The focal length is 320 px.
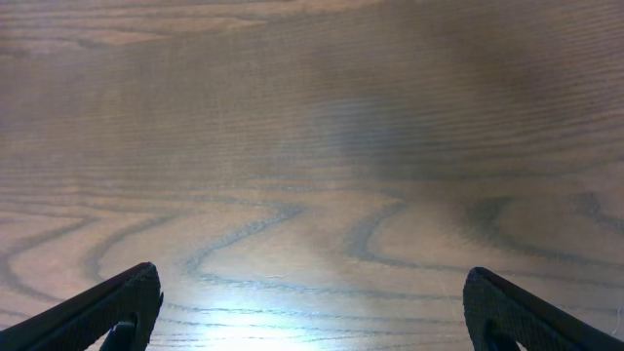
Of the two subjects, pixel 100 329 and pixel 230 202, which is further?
pixel 230 202

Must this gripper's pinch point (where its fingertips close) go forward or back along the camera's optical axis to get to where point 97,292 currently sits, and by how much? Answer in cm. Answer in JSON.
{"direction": "back", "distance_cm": 1.8}

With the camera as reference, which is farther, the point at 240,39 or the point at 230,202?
the point at 240,39

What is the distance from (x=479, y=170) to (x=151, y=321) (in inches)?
9.45

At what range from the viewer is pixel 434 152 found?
25.3 cm

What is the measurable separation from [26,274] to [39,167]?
0.101 metres

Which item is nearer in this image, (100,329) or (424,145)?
(100,329)

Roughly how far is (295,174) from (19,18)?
1.202 feet

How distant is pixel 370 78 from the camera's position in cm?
27.4

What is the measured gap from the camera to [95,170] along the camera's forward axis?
0.297m

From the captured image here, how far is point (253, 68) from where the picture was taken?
0.293 m

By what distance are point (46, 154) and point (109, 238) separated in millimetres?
115

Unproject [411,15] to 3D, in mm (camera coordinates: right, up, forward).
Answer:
(91, 141, 279)

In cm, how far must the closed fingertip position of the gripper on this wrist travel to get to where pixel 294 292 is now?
16.5

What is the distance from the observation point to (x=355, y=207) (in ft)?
0.835

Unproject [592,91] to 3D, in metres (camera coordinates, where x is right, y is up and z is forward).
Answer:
(0.220, 0.065, 0.244)

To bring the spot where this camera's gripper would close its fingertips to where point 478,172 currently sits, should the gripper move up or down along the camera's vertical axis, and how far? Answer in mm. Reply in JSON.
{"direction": "up", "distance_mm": 36}

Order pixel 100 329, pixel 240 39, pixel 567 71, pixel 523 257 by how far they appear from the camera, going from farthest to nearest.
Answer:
pixel 240 39 > pixel 567 71 > pixel 523 257 > pixel 100 329

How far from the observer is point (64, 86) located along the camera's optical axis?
1.058ft

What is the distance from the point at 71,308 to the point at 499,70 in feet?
0.999

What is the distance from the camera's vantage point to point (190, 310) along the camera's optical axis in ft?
0.849

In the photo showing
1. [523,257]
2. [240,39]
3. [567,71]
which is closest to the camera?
[523,257]

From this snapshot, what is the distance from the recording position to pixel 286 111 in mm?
280

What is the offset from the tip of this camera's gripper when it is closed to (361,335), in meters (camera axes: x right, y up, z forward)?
(0.039, -0.086, 0.141)

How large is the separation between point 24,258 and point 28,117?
0.467 feet

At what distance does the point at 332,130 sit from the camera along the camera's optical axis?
27.0 cm

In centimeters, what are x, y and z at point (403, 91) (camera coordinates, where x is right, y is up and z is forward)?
(8.0, 7.0, 26.7)
